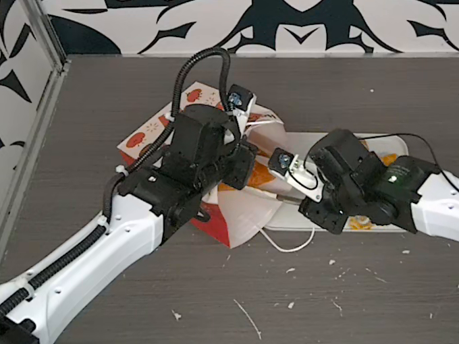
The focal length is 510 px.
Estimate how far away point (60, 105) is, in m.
1.185
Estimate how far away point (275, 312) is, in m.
0.856
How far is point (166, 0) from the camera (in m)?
1.152
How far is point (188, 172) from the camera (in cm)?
62.5
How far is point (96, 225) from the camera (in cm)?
51.7
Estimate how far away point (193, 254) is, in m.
0.928
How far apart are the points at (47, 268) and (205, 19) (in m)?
0.803
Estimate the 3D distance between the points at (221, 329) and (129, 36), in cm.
72.0
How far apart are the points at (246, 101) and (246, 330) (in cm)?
38.8
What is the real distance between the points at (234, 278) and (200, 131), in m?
0.388
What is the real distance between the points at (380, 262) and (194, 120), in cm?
48.3
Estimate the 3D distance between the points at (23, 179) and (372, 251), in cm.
73.0
